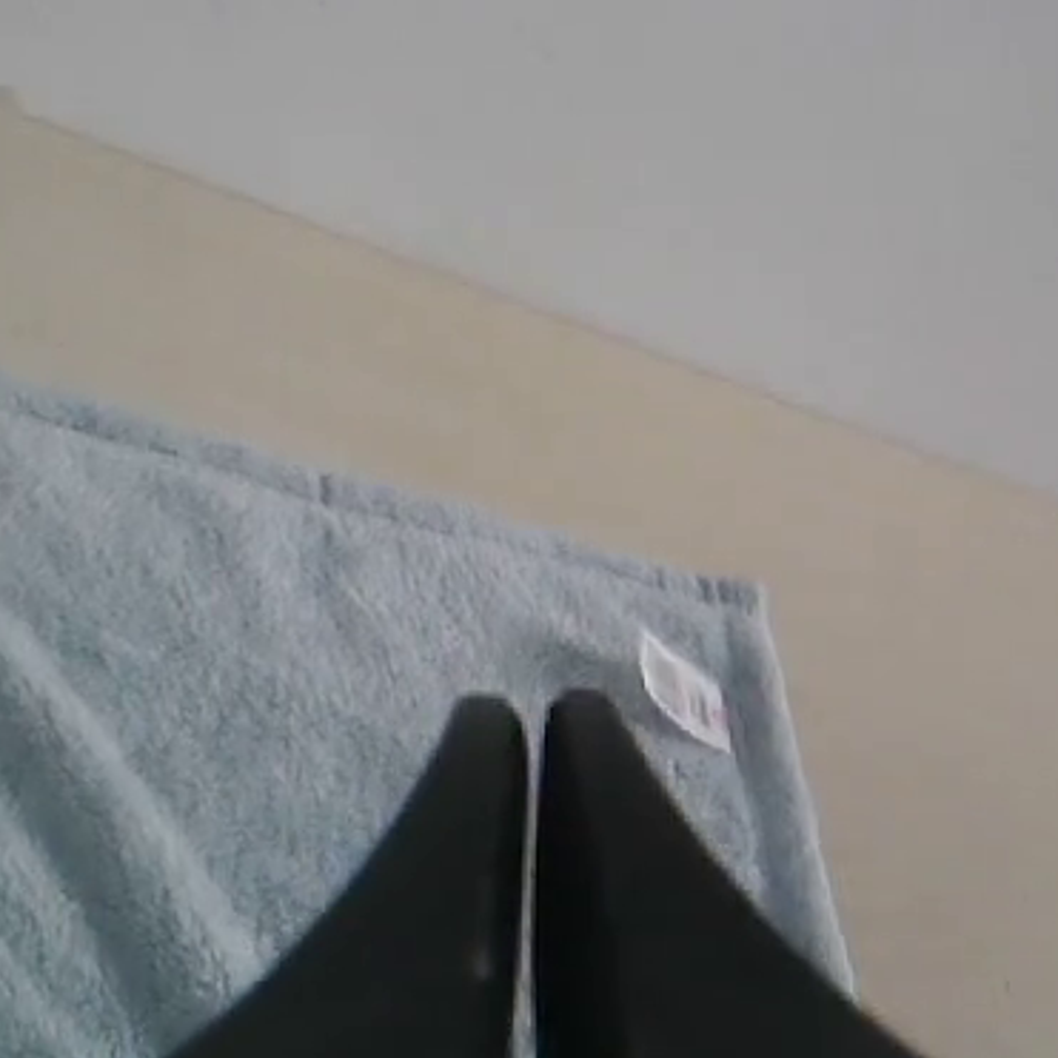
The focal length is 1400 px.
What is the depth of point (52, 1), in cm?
63.0
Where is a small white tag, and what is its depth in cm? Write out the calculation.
Location: (685, 688)
Edges: (640, 648), (731, 739)
Size in the image = √((731 − 640)² + (739 − 648)²) = 129 px
Physical size ≈ 4.7 cm
Distance from the camera = focal length × physical size ÷ size in the image = 1400 × 4.7 ÷ 129 = 51.0 cm
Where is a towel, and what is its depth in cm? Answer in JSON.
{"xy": [69, 705], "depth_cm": 40.4}
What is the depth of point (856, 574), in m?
0.62
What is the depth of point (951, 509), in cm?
71.1
